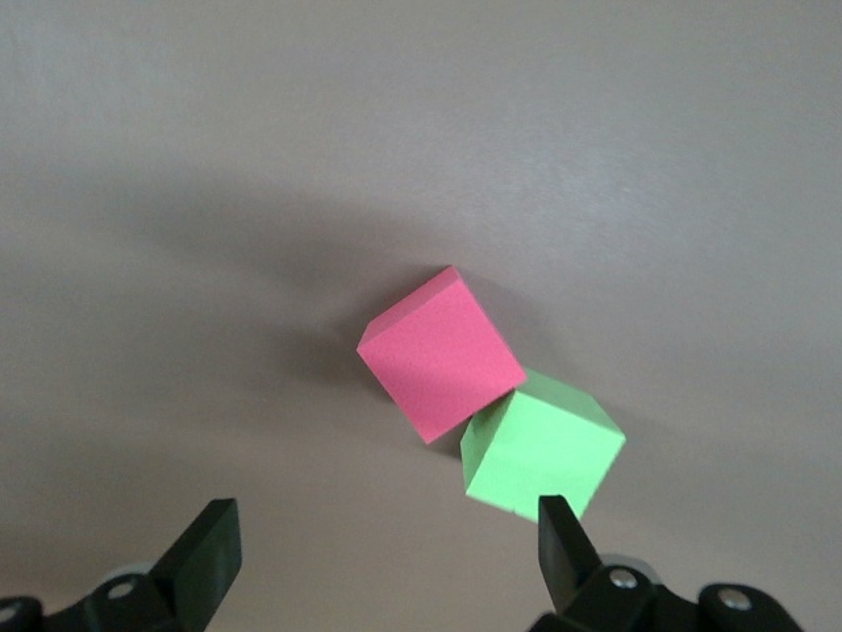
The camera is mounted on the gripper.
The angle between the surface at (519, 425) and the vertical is 87°.
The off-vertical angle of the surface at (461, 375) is 89°.
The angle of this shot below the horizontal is 77°.
